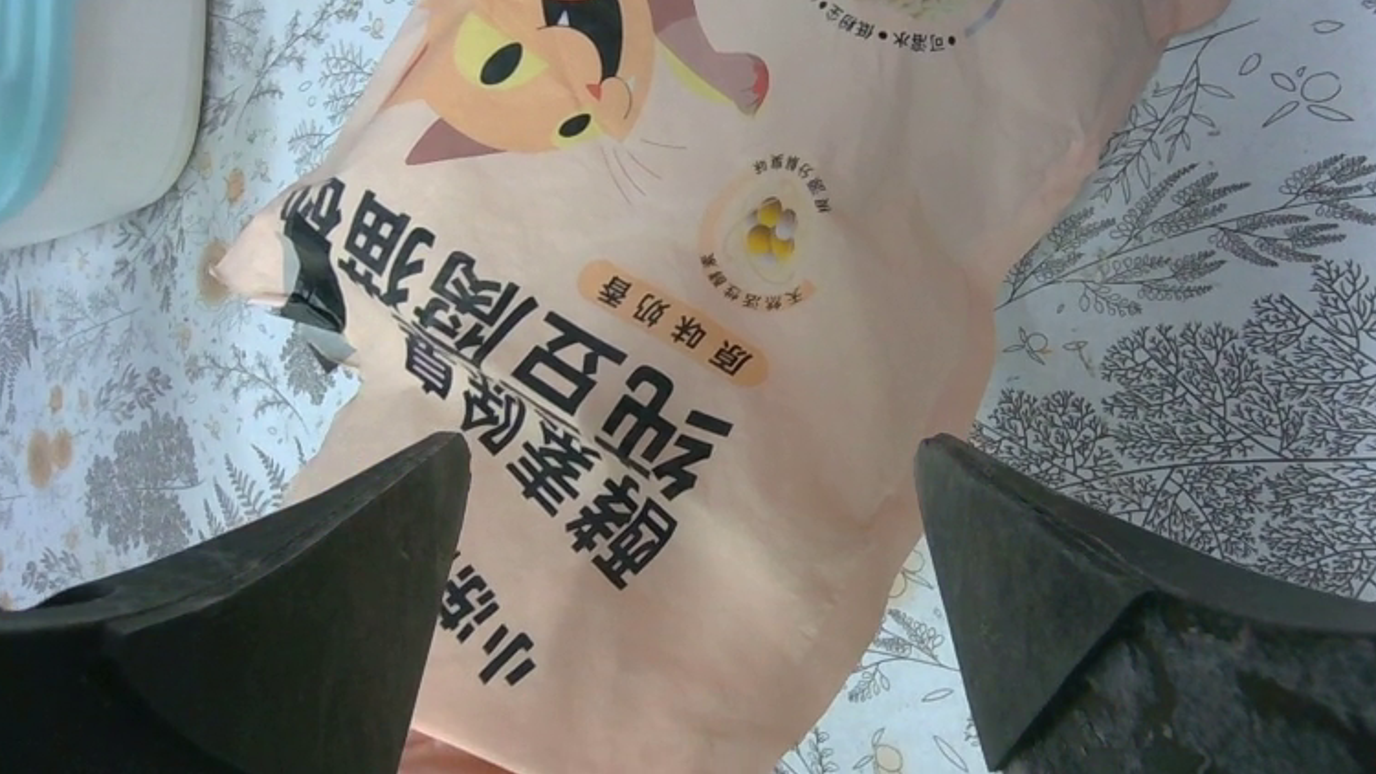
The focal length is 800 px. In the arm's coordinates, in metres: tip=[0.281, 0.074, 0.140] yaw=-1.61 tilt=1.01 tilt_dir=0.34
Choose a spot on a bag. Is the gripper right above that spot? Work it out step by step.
Bag: at (729, 129)
Where the gripper would land: (772, 434)
Error right in the picture ~ -0.016 m
Error up in the picture ~ 0.075 m
Picture right, in the arm's axes = (cos(yaw), sin(yaw)) = (cos(-1.61), sin(-1.61)) = (-0.039, -0.999)
Picture up, in the arm's axes = (-sin(yaw), cos(yaw)) = (0.999, -0.039)
Move = error right * picture right + error up * picture up = -0.016 * (-0.039, -0.999) + 0.075 * (0.999, -0.039) = (0.076, 0.013) m
New position = tip + move = (0.281, 0.074) + (0.076, 0.013) = (0.357, 0.087) m
Distance to move = sqrt(0.076**2 + 0.013**2) = 0.077 m
Lined up (within 0.02 m)? 0.077 >= 0.02, so no
